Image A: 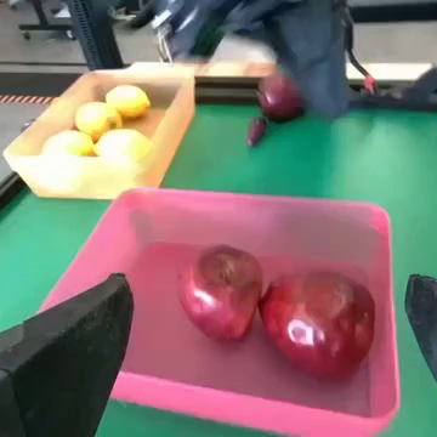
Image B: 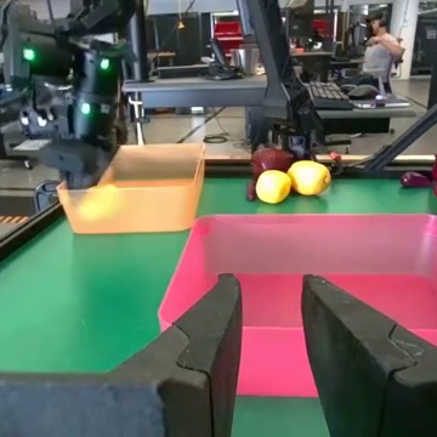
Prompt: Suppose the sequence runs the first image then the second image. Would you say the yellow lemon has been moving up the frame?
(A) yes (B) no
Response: (B)

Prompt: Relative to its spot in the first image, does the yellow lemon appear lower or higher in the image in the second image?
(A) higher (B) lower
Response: (B)

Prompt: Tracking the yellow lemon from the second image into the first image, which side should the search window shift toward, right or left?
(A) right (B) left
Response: (B)

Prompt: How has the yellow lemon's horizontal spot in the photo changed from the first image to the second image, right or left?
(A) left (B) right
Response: (B)

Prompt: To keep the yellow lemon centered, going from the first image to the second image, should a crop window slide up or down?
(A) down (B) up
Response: (A)

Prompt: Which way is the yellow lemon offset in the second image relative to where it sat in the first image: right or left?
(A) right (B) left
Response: (A)

